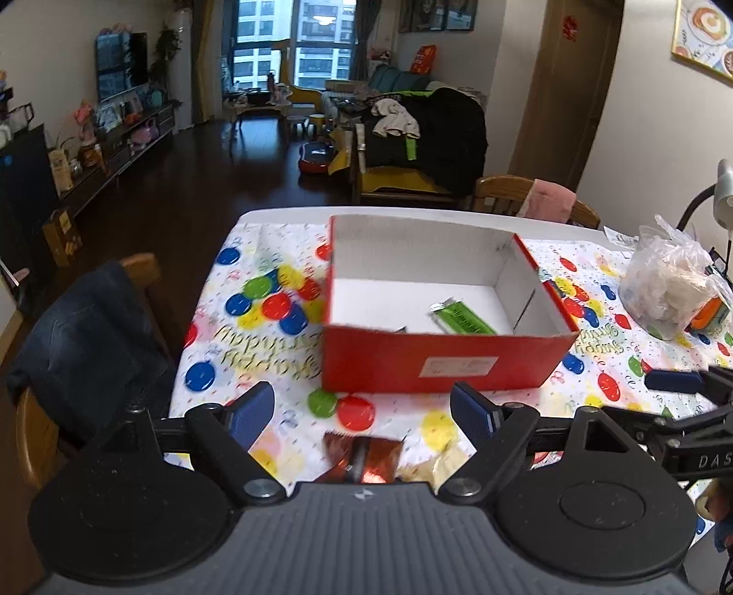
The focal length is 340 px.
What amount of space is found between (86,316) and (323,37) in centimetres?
491.8

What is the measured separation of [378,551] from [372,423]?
1.021ft

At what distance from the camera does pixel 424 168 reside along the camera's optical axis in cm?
197.0

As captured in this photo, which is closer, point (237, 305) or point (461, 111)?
point (237, 305)

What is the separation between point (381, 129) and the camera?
1.785 m

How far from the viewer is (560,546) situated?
3.8 centimetres

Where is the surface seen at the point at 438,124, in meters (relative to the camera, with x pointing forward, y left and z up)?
(1.807, -0.447, 1.073)

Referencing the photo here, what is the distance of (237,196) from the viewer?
2264 millimetres

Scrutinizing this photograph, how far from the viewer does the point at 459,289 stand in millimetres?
526

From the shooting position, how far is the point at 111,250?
1.679 metres

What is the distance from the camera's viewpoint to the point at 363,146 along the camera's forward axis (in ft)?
6.085

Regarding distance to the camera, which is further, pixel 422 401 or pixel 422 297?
pixel 422 297

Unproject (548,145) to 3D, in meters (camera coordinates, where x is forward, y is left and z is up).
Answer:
(2.095, -1.384, 1.193)

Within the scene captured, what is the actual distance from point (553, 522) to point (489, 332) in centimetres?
41.2

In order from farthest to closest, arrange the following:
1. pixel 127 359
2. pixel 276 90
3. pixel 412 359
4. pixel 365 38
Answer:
pixel 365 38 > pixel 276 90 > pixel 127 359 > pixel 412 359

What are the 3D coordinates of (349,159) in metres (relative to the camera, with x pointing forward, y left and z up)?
(2.051, 0.086, 0.928)

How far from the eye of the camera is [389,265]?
50.6cm

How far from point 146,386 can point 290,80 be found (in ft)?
15.334

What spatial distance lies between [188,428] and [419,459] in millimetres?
286

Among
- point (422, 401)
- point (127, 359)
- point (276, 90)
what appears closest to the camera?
point (422, 401)

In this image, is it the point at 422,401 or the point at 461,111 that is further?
the point at 461,111

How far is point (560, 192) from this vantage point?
2.964 ft

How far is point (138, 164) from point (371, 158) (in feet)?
8.327
